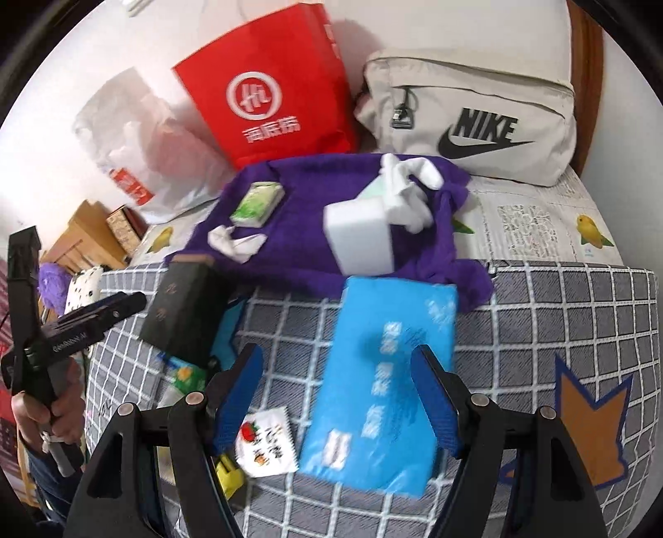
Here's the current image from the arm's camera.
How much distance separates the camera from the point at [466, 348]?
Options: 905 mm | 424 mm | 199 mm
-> 199 mm
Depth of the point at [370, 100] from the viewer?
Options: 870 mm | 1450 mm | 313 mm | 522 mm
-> 313 mm
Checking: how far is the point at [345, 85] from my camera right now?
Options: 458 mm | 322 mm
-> 322 mm
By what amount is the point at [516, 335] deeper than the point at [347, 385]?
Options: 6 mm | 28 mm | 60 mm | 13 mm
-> 28 mm
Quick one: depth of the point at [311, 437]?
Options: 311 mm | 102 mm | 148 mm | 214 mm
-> 148 mm
